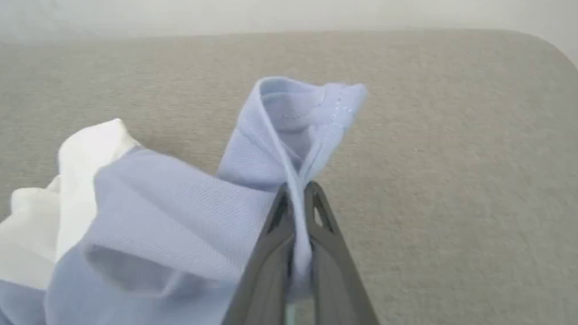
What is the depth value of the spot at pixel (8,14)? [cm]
49.7 centimeters, roughly.
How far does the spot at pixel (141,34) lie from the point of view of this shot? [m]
0.532 meters from the camera.
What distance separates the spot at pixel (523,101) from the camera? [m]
The depth is 0.291 meters.
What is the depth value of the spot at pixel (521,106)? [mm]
Looks like 288 millimeters.
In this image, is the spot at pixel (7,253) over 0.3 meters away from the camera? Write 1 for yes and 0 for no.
0
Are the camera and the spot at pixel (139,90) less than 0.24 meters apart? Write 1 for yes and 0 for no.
0
